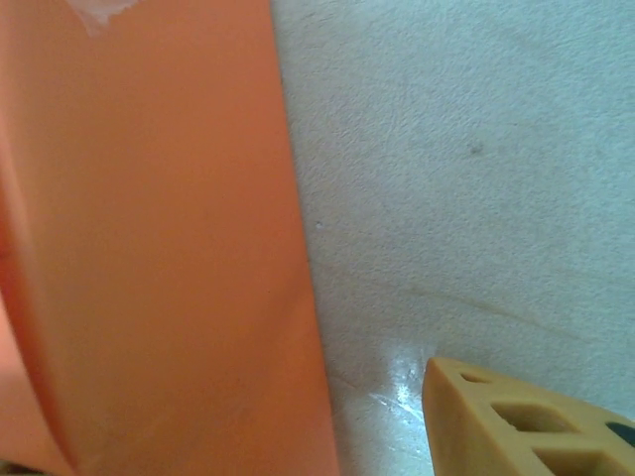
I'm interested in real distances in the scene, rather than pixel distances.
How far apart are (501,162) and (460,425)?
55 mm

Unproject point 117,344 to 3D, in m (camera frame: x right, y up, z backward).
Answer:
(-0.032, -0.018, -0.063)

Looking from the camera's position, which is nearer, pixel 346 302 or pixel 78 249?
pixel 78 249

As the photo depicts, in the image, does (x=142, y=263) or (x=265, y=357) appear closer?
(x=142, y=263)

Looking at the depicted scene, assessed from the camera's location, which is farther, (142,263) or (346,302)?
(346,302)

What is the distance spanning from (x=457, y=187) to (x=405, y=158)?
14 mm

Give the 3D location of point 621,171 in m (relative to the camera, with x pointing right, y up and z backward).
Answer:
(0.060, 0.013, -0.076)

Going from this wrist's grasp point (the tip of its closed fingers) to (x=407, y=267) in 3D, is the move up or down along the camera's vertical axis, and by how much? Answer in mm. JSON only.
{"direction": "up", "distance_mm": 26}

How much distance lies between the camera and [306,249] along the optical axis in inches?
4.19

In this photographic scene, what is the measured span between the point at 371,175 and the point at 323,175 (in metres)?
0.013

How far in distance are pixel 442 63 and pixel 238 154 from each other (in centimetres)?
5.0

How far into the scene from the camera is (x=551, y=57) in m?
0.078

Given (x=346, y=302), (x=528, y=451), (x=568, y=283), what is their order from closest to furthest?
1. (x=528, y=451)
2. (x=568, y=283)
3. (x=346, y=302)

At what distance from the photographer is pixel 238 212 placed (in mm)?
87

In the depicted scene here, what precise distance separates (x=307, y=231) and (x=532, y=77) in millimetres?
62

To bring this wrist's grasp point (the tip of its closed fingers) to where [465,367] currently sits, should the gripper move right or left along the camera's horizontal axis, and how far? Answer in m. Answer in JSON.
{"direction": "right", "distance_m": 0.032}

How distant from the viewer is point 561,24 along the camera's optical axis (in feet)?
0.252

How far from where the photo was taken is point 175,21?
0.252 feet

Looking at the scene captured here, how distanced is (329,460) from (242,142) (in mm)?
90

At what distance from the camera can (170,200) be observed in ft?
0.243

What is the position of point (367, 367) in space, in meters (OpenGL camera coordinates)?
(0.014, -0.035, -0.104)

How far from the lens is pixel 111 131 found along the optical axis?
0.216 ft

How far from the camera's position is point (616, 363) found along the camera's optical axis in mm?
81

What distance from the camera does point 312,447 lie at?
0.104 m

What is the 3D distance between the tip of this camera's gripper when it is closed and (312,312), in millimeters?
18

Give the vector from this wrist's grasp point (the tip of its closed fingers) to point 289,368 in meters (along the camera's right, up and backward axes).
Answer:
(-0.007, 0.000, -0.004)

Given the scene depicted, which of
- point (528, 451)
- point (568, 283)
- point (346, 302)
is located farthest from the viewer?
point (346, 302)
